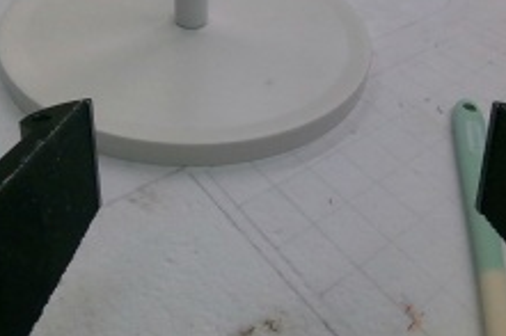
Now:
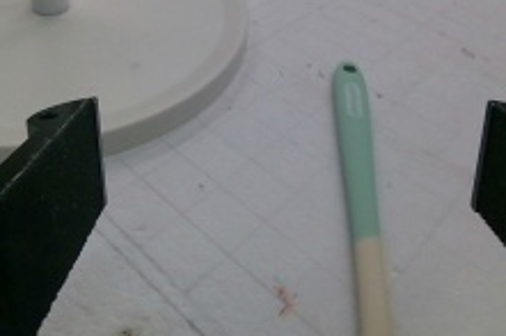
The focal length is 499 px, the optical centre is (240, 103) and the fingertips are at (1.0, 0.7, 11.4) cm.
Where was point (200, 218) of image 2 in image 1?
[330, 230]
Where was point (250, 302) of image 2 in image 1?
[380, 314]
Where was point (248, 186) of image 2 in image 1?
[374, 206]
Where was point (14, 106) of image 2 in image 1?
[165, 109]
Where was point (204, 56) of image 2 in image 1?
[332, 80]
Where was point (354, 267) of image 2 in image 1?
[479, 296]
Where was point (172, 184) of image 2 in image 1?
[304, 195]
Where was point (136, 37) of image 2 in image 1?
[268, 57]
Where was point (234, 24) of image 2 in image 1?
[358, 52]
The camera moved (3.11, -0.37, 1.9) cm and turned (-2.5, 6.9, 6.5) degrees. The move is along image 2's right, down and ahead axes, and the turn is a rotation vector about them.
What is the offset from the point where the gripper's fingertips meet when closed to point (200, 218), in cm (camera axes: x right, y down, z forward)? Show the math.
Same point in image 1: (330, 230)
Lens distortion: small
With the camera's turn undone = (330, 230) rotated by (2.5, -6.9, -6.5) degrees = (281, 198)
Parallax in x = 281 - 200 = 81 px
Pixels from centre = 281 - 240 = 41 px
Depth = (focal length * move right - pixels from centre * move ahead) / parallax = (499 * 3.11 - 41 * 1.9) / 81 = (1551.89 - 77.9) / 81 = 1473.99 / 81 = 18.2 cm
Right of the camera = (x - centre x) * depth / focal length = (200 - 240) * 18.2 / 499 = -1.5 cm
Down from the camera = (y - centre y) * depth / focal length = (218 - 103) * 18.2 / 499 = 4.2 cm
From the fingertips = (right, down, depth) - fingertips = (-1.5, 4.2, 18.2) - (1.0, 0.7, 11.4) = (-2.5, 3.5, 6.8) cm
Between the fingers? no
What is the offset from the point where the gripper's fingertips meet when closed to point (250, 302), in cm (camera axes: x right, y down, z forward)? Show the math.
Same point in image 1: (380, 314)
Lens distortion: small
With the camera's turn undone = (380, 314) rotated by (2.5, -6.9, -6.5) degrees = (336, 270)
Parallax in x = 336 - 250 = 86 px
Pixels from centre = 336 - 240 = 96 px
Depth = (focal length * move right - pixels from centre * move ahead) / parallax = (499 * 3.11 - 96 * 1.9) / 86 = (1551.89 - 182.4) / 86 = 1369.49 / 86 = 15.9 cm
Right of the camera = (x - centre x) * depth / focal length = (250 - 240) * 15.9 / 499 = 0.3 cm
Down from the camera = (y - centre y) * depth / focal length = (302 - 103) * 15.9 / 499 = 6.3 cm
From the fingertips = (right, down, depth) - fingertips = (0.3, 6.3, 15.9) - (1.0, 0.7, 11.4) = (-0.7, 5.6, 4.5) cm
Between the fingers? no
